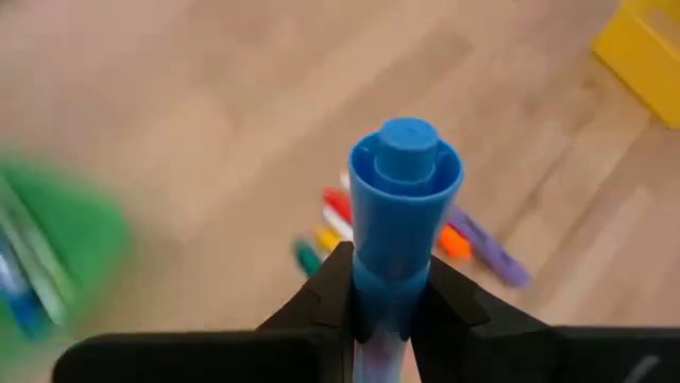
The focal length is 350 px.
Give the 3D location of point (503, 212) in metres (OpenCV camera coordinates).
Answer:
(0.149, 0.016, 0.319)

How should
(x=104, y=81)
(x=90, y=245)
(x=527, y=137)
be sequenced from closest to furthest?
(x=90, y=245), (x=104, y=81), (x=527, y=137)

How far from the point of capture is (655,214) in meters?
0.34

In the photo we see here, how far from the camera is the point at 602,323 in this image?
0.30m

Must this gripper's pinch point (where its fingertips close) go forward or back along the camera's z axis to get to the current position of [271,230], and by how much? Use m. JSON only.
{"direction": "forward", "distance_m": 0.178}

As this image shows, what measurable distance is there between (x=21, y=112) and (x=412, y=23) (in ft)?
1.22

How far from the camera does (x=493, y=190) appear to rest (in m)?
0.32

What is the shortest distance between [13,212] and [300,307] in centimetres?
30.6

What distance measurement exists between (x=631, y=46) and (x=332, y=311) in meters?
0.45

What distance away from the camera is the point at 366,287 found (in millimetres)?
75

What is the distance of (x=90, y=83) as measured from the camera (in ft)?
0.99

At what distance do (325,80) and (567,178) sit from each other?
258 millimetres

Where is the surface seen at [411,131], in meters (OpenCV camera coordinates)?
(0.012, -0.011, 0.060)

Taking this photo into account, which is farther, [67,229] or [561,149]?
[561,149]

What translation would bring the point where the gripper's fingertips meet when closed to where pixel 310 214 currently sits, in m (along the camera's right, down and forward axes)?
(-0.037, -0.002, 0.186)

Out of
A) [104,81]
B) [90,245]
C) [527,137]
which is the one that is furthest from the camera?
[527,137]

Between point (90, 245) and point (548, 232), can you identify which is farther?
point (548, 232)

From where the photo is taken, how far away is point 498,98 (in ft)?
1.16

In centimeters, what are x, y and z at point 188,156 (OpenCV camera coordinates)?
(-13.3, -3.3, 29.6)

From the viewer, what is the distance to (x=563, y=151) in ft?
1.14

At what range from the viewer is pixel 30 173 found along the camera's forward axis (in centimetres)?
27.2

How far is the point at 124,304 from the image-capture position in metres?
0.26

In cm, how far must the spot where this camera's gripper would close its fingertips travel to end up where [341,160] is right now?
21.0

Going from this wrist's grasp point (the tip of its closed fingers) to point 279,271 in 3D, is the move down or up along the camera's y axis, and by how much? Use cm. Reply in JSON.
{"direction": "down", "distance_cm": 4.3}

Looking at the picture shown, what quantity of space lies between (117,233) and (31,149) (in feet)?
0.34

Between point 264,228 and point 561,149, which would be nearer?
point 264,228

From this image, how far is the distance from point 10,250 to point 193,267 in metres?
0.12
